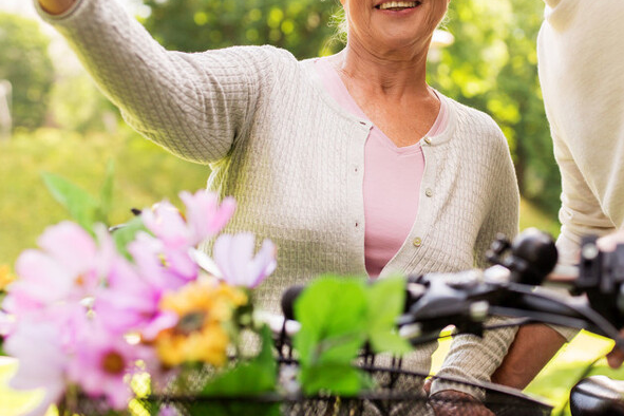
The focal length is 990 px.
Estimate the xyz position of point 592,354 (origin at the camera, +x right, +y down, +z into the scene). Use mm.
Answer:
(4135, 2169, 14465)

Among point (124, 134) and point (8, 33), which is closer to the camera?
point (124, 134)

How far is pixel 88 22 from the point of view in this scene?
5.63ft

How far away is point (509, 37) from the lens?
26.5 m

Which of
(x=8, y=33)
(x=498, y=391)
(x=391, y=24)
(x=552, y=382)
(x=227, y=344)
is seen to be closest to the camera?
(x=227, y=344)

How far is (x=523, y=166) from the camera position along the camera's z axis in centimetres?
3015

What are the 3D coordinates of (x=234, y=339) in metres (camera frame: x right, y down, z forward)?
(-0.08, 0.14, 1.14)

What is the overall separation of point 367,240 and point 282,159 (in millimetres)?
268

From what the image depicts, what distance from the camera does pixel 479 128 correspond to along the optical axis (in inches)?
103

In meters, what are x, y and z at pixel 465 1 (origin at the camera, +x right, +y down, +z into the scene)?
(3.13, -4.25, 20.05)

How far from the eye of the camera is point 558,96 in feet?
7.42

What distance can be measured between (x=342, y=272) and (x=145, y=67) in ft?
2.13

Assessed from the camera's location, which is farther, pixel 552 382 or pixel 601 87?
pixel 552 382

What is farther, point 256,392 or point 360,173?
point 360,173

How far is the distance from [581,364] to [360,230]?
1052 cm

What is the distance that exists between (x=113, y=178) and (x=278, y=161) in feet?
3.58

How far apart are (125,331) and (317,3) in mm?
20728

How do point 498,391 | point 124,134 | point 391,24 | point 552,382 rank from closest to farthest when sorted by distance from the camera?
1. point 498,391
2. point 391,24
3. point 552,382
4. point 124,134

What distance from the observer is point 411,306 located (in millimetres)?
1244

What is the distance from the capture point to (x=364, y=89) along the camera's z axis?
2.53 m

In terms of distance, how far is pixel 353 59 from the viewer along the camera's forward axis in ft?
8.47

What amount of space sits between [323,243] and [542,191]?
30.7m

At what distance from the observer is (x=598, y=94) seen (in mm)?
2073
